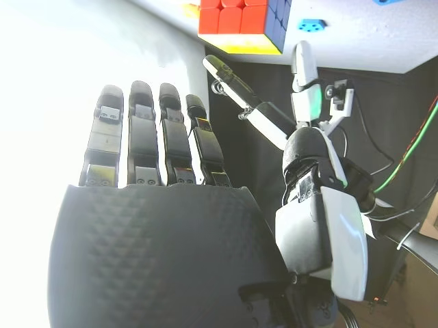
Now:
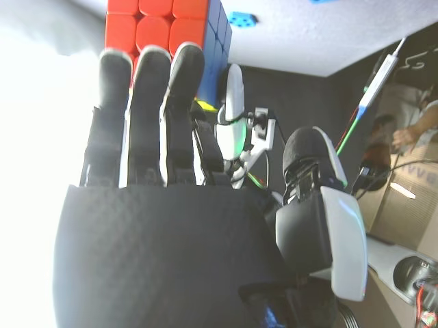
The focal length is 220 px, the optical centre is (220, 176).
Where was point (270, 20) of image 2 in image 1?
[339, 22]
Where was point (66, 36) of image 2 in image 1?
[164, 51]
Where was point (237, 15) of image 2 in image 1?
[307, 22]
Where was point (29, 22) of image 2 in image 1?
[141, 42]
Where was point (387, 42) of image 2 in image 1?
out of view
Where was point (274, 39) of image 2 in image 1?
[343, 39]
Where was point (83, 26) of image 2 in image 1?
[176, 42]
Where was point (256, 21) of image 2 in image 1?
[325, 25]
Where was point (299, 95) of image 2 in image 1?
[371, 93]
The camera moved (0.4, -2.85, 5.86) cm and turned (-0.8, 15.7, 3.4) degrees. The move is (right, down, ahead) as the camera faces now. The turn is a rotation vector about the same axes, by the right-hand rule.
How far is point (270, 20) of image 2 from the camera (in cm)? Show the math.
Match in image 1: (339, 22)
Lens distortion: too large to triangulate
Estimated depth ≈ 36.6 cm
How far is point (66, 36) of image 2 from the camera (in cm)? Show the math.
Match in image 1: (164, 51)
Lens distortion: too large to triangulate
Estimated depth ≈ 34.6 cm
